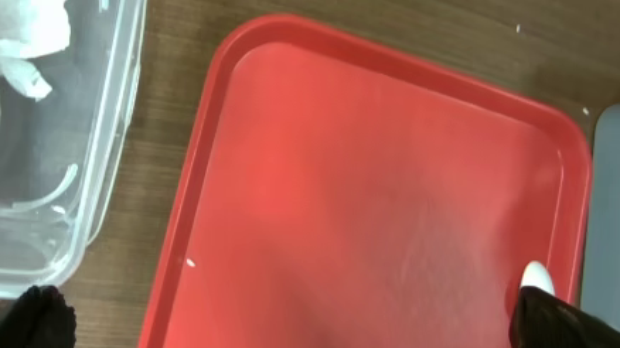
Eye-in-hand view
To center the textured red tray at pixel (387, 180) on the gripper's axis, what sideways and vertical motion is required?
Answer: right by 6.5 cm, down by 8.6 cm
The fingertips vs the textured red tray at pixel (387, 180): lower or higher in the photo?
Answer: lower
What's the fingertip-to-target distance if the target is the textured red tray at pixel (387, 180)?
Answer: 22.9 cm
